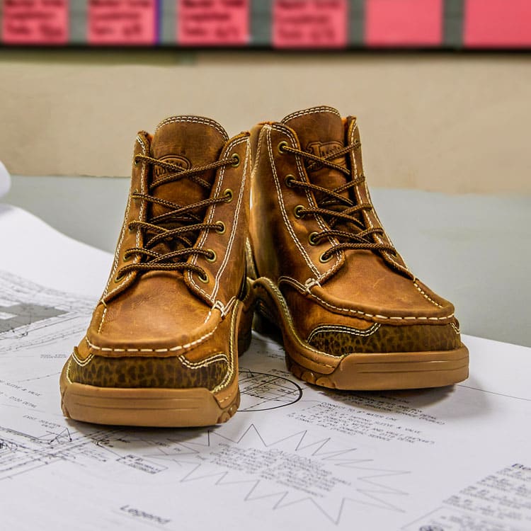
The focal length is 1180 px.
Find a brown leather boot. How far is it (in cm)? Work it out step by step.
Location: (170, 288)
Endpoints: (141, 424), (209, 120)
Size in pixels = √((209 − 141)² + (424 − 120)²) = 312 px
True size ≈ 19.8 cm
Depth = focal length × true size / size in pixels = 1180 × 19.8 / 312 = 74.9 cm
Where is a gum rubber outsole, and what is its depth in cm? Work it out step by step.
Location: (355, 362)
Endpoints: (255, 326), (465, 379)
Size in pixels = √((465 − 255)² + (379 − 326)²) = 217 px
True size ≈ 13.7 cm
Depth = focal length × true size / size in pixels = 1180 × 13.7 / 217 = 74.5 cm
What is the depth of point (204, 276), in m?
0.765
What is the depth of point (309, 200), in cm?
83.4
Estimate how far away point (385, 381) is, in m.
0.743
